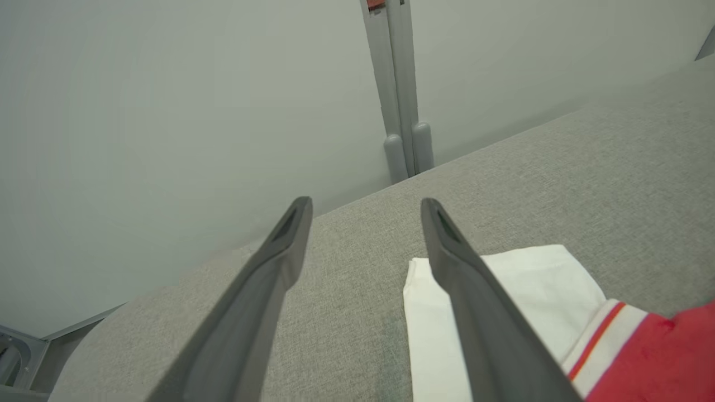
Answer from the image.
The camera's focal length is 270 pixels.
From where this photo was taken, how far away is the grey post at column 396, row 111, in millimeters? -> 549 mm
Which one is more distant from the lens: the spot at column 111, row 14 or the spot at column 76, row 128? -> the spot at column 76, row 128
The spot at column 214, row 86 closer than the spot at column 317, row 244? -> no
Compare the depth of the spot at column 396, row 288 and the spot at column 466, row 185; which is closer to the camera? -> the spot at column 396, row 288
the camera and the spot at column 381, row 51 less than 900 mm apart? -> yes
